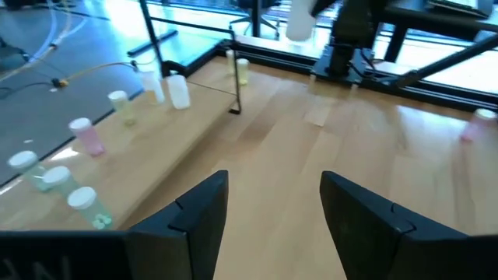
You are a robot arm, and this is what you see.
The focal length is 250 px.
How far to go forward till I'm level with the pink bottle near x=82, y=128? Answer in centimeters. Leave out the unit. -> 26.0
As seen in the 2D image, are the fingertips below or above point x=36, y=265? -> above
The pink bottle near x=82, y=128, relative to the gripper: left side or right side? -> left
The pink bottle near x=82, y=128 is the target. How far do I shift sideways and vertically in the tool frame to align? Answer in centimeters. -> 26.4 left; 5.3 down
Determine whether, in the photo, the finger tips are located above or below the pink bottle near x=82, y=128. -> below
